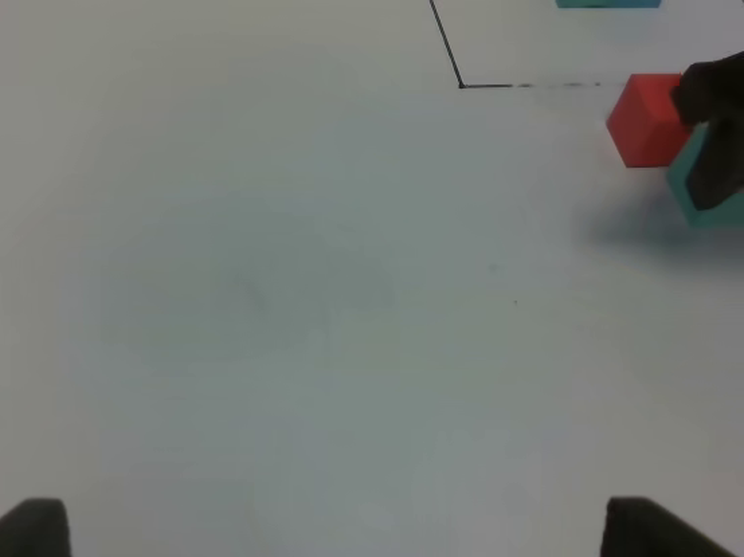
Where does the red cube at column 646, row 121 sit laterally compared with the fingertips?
right: 18.9 cm
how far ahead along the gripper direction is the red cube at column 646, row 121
38.6 cm
